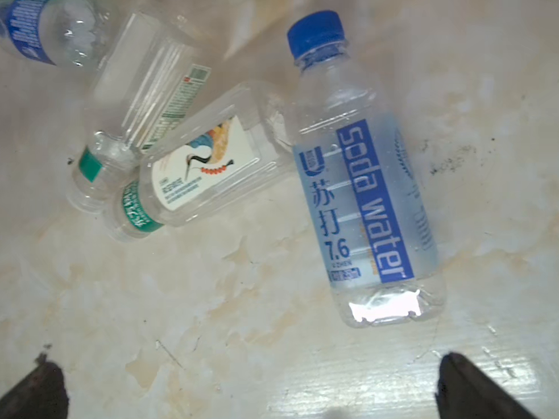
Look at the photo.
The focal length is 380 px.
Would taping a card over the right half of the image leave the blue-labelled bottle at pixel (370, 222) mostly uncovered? no
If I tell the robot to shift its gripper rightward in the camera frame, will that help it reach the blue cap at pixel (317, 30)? yes
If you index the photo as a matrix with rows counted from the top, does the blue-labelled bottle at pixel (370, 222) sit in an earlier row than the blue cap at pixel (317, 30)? no
